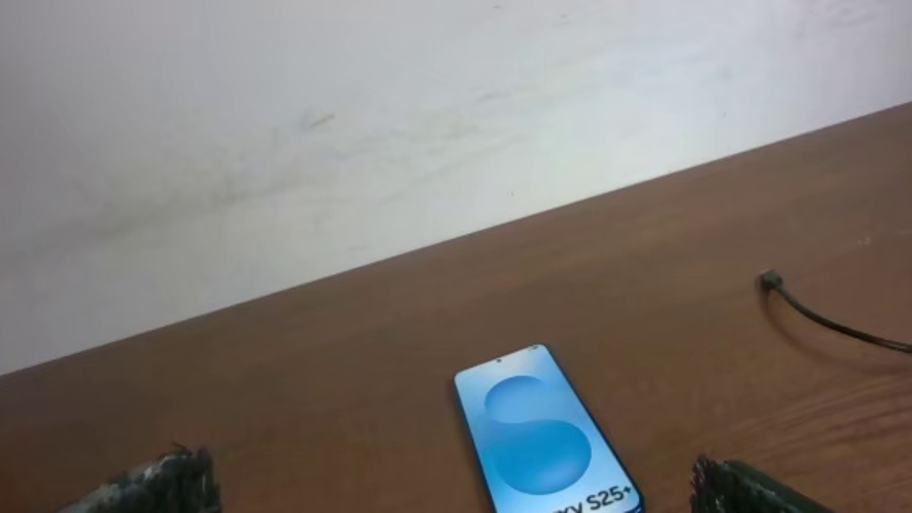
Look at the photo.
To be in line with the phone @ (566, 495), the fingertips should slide 0.053 m to the right.
